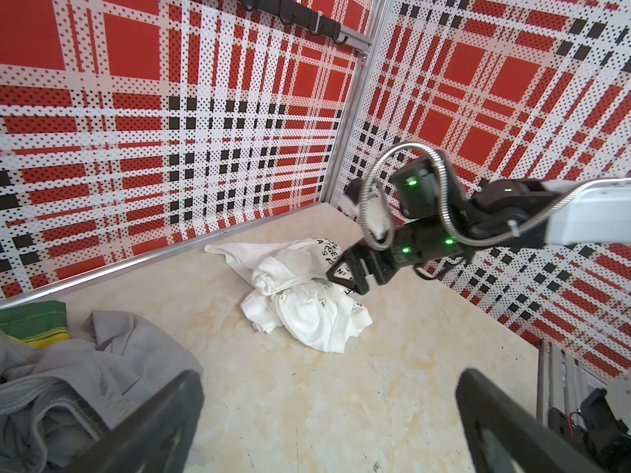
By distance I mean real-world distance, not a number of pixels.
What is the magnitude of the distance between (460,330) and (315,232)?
16.92 inches

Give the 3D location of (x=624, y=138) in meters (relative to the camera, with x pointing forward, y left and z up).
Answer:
(0.479, -0.598, 0.177)

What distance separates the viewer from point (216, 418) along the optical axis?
1.197ft

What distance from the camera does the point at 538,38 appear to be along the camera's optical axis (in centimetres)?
51.9

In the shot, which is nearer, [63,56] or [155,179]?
[63,56]

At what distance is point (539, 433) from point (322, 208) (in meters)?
0.835

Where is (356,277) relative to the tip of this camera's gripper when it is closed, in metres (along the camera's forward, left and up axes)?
(0.278, -0.055, -0.004)

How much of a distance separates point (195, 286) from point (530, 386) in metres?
0.702

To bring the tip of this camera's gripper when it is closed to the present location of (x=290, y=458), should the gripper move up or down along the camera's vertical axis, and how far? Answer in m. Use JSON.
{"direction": "down", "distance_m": 0.219}

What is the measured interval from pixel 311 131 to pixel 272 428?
660mm

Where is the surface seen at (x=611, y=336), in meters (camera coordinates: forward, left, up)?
(0.573, -0.680, -0.213)

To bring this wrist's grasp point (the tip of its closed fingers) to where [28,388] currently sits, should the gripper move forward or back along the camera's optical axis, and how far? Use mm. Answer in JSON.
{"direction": "forward", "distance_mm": 142}

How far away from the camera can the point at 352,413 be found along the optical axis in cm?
40.9

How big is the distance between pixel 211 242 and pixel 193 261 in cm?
7.1

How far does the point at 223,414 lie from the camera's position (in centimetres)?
37.0

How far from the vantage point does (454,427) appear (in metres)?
0.427

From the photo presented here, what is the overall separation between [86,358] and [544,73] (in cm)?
87.0

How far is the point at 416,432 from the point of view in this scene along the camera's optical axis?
0.408 m

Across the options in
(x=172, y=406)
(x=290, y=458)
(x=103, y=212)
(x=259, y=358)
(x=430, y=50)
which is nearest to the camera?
(x=172, y=406)

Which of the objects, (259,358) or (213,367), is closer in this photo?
(213,367)

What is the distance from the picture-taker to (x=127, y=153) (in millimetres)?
465

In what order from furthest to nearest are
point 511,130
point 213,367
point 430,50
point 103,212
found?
1. point 430,50
2. point 511,130
3. point 103,212
4. point 213,367

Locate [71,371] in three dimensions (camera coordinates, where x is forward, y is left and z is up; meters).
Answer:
(0.254, 0.221, -0.115)

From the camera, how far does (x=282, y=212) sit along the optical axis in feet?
2.770

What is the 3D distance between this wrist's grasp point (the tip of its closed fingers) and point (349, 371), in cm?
40.8

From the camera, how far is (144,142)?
0.473 metres

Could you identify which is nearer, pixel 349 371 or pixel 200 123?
pixel 349 371
